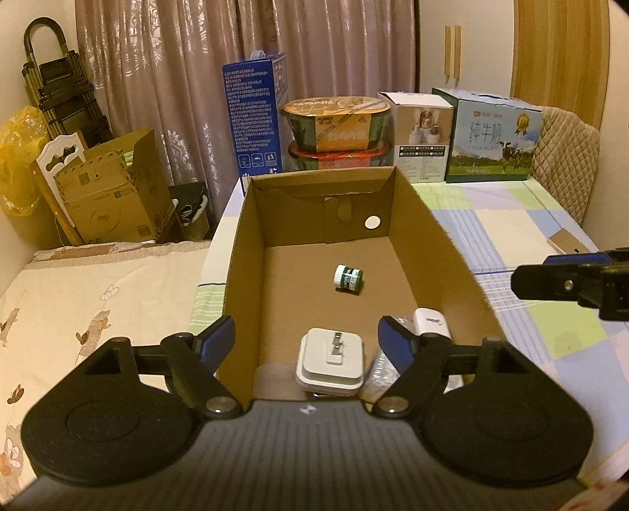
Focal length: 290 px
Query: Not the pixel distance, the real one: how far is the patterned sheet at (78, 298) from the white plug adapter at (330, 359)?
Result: 96.4 cm
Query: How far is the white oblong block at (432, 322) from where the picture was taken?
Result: 27.2 cm
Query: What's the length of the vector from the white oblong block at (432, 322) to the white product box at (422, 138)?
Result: 41.8 cm
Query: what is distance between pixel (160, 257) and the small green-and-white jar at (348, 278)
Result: 75.9 cm
